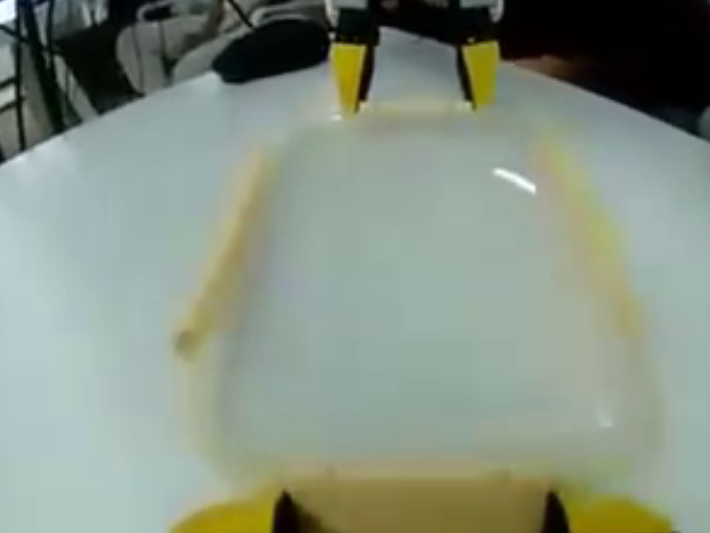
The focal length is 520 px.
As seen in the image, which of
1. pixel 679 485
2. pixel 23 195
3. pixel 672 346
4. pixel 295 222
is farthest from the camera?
pixel 23 195

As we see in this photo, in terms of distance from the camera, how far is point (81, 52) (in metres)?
1.441

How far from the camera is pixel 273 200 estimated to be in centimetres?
23.4

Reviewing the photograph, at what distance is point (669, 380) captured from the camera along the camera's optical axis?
0.140 metres

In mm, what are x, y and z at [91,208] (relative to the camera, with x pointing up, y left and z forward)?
(30, 143, 249)

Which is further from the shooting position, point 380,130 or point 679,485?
point 380,130

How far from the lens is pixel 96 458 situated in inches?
5.48

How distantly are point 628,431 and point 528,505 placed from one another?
44 mm

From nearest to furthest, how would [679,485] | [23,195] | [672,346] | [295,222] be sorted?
1. [679,485]
2. [672,346]
3. [295,222]
4. [23,195]

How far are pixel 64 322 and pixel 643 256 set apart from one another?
0.780 ft

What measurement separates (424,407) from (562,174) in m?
0.148

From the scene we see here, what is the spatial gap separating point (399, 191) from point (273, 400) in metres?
0.118

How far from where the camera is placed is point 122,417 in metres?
0.151

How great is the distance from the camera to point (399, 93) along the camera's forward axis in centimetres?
32.0

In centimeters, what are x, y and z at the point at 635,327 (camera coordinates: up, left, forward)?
(-2.2, -9.7, 15.8)

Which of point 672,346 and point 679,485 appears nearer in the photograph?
point 679,485

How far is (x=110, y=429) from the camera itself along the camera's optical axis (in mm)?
147

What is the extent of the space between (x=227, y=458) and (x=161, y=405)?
0.032 meters

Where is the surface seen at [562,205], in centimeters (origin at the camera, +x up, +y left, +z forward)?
(2.7, -9.2, 21.4)

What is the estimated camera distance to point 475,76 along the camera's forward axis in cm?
25.9

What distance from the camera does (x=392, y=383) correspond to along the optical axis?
5.99 inches

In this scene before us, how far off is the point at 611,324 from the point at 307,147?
0.585 ft

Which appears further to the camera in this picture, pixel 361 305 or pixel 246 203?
pixel 246 203
